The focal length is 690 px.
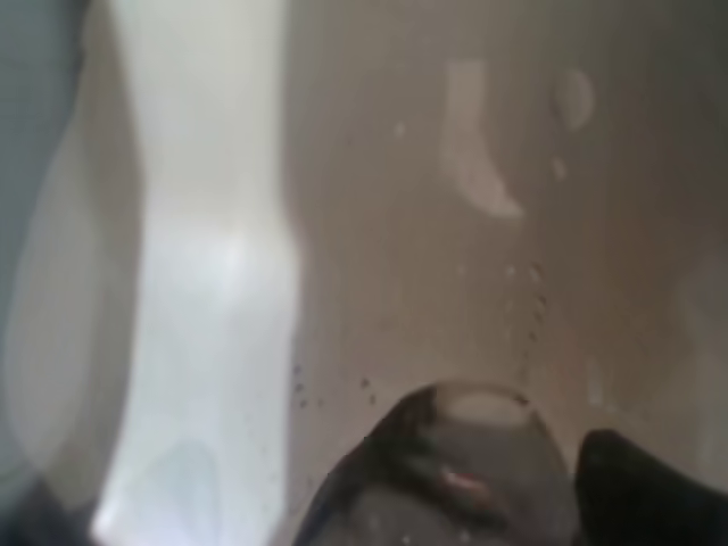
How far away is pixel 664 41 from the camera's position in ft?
0.591

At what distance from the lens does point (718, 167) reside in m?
0.181

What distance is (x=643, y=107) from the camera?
0.612 feet

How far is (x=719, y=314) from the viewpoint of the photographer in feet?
0.622

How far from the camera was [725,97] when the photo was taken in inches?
6.95

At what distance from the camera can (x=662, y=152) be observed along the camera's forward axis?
0.613 ft

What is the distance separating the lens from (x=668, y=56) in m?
0.181

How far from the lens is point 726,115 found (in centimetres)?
17.7
